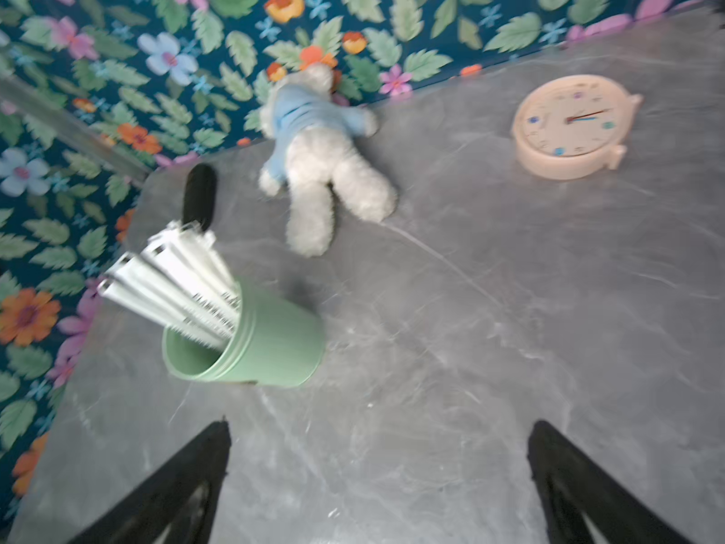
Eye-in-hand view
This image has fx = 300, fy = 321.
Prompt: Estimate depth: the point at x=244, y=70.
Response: Roughly 53.2 cm.

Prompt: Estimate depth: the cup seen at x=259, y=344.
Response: Roughly 31.9 cm.

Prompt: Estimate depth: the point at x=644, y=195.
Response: Roughly 33.0 cm.

